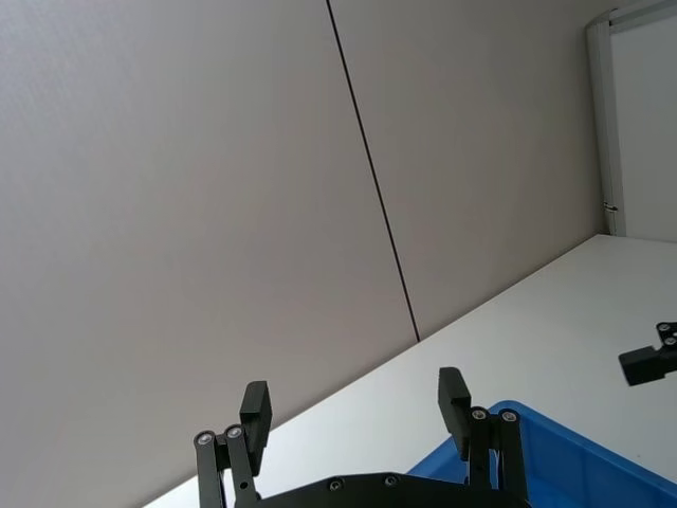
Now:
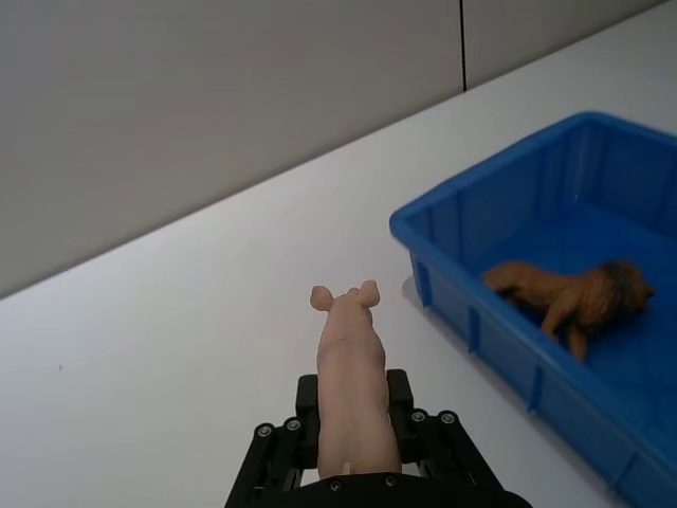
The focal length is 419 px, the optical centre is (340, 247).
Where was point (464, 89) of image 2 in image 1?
[418, 339]
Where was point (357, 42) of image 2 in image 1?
[320, 320]
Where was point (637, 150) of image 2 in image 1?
[548, 439]
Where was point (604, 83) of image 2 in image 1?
[530, 334]
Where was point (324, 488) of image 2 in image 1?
on the gripper
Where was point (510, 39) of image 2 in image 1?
[449, 296]
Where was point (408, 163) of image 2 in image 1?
[372, 427]
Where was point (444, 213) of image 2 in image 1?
out of view
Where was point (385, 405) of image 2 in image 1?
out of view
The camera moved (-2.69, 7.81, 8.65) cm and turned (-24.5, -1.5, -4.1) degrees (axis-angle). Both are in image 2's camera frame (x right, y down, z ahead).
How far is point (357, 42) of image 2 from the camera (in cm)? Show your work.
Match in image 1: (320, 320)
Lens distortion: small
Without the rotation = (320, 320) rotated by (24.5, 1.5, 4.1) degrees = (332, 137)
Shift in y = 137 - 42 = 95 px
Pixels from centre = 137 - 247 = -110 px
Depth = (focal length * move down - pixels from centre * move ahead) / shift = (419 * 7.81 - (-110) * 8.65) / 95 = (3272.39 - (-951.5)) / 95 = 4223.89 / 95 = 44.5 cm
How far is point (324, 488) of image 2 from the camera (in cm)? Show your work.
Match in image 1: it moves with the camera, so can't triangulate
Depth by eye ≈ 12.1 cm
